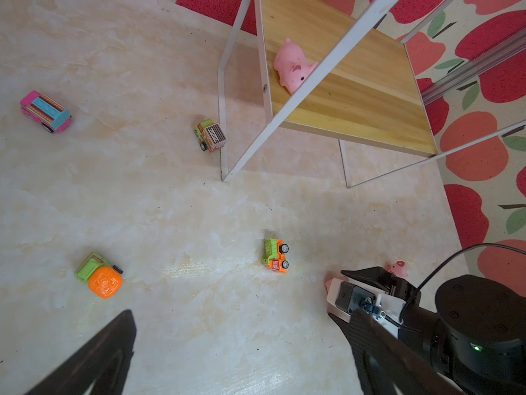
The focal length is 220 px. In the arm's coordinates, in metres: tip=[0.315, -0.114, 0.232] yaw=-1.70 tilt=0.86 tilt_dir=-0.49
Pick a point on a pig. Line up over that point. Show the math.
Pig: at (292, 67)
Where the gripper would land: (175, 288)
Offset right in the picture ≈ 0.068 m
Offset up in the picture ≈ 0.191 m
Picture right, in the arm's axes = (cos(yaw), sin(yaw)) = (cos(-1.70), sin(-1.70)) = (-0.129, -0.992)
Picture up, in the arm's axes = (-sin(yaw), cos(yaw)) = (0.992, -0.129)
Move = offset right × picture right + offset up × picture up = 0.068 × (-0.129, -0.992) + 0.191 × (0.992, -0.129) = (0.181, -0.092) m
Target = tip + move = (0.315, -0.114) + (0.181, -0.092) = (0.496, -0.206) m
Length of the move = √(0.181² + (-0.092)²) = 0.203 m
Lined up to begin with (within 0.02 m)? 0.203 ≥ 0.02, so no
